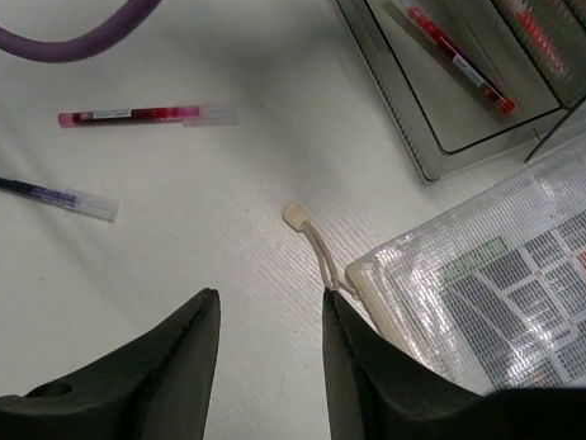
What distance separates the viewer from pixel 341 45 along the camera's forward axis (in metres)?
0.408

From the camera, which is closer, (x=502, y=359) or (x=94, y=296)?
(x=502, y=359)

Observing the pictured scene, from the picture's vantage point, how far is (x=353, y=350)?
0.313ft

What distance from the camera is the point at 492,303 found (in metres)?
0.335

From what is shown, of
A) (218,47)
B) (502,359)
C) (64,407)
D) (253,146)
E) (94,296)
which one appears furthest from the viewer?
(218,47)

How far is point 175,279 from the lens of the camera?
0.350 metres

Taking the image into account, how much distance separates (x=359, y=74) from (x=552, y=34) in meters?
0.139

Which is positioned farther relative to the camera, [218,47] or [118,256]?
[218,47]

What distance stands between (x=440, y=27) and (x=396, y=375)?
385 mm

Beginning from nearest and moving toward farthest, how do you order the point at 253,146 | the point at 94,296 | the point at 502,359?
1. the point at 502,359
2. the point at 94,296
3. the point at 253,146

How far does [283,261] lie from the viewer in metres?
0.351

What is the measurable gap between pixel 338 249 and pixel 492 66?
0.184 metres

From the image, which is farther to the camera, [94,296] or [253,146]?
[253,146]

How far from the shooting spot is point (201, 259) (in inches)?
13.94

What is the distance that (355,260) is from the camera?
0.348 m

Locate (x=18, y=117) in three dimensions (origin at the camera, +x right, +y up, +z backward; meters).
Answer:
(-0.220, 0.082, -0.398)

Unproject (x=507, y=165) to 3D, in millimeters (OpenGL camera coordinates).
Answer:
(159, 40, -368)

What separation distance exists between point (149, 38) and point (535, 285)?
1.165 feet

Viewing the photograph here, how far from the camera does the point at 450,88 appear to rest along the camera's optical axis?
39.1 cm

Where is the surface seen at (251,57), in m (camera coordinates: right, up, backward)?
(-0.033, 0.131, -0.408)

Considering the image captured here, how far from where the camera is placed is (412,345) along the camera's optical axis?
0.327 metres

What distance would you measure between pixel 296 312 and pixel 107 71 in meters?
0.249

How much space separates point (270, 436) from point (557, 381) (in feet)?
0.622
